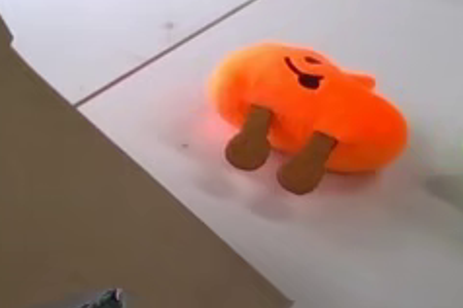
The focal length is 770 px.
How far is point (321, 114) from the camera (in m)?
0.339
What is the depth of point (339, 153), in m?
0.346
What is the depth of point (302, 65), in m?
0.348
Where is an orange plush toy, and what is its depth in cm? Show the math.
Pixel: (316, 112)
Edges: (213, 80), (388, 161)
Size in the image = √((388 − 213)² + (161 − 80)²) = 193 px
Physical size ≈ 8.9 cm
Depth = focal length × physical size / size in the image = 770 × 8.9 / 193 = 35.5 cm
